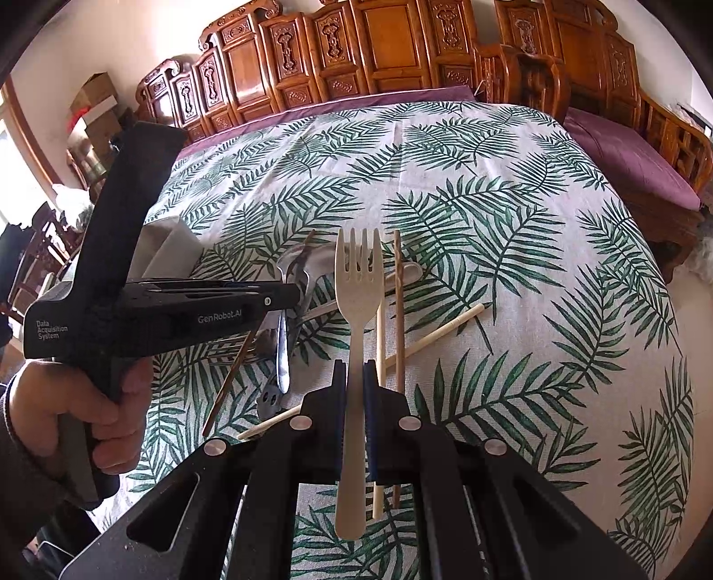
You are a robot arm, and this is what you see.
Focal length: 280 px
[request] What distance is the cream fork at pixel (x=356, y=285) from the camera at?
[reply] approx. 14.7 centimeters
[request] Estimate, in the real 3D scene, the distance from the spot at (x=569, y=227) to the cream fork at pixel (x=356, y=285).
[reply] approx. 22.4 centimeters
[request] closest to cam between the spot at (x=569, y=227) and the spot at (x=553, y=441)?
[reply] the spot at (x=553, y=441)
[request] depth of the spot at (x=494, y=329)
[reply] approx. 16.9 centimeters
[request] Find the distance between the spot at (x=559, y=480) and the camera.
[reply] approx. 9.9 centimeters
